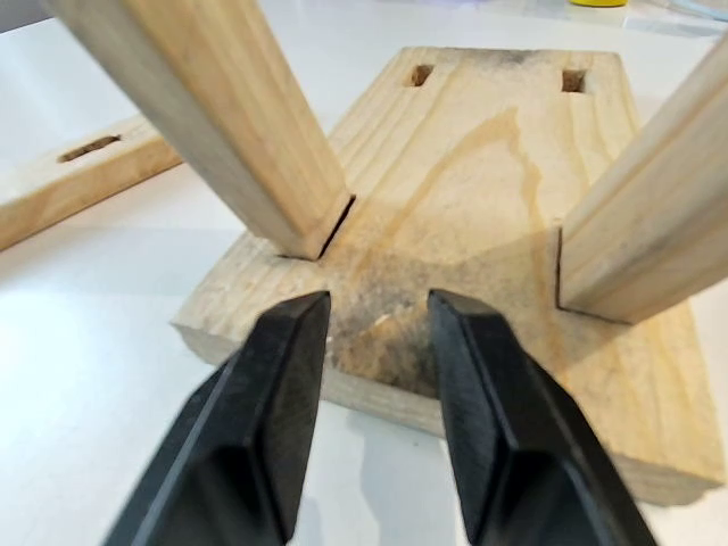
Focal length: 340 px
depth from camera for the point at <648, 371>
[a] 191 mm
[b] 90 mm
[b]
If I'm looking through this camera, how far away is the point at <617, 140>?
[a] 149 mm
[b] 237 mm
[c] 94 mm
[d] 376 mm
[a]
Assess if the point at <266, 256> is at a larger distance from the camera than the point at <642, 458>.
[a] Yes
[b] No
[a]
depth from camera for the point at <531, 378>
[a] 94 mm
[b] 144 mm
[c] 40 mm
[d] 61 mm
[d]
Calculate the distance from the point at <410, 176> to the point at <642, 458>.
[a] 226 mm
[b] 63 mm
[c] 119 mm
[c]
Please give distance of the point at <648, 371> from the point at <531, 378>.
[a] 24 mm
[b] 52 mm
[b]
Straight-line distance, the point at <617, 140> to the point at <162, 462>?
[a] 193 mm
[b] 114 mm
[a]
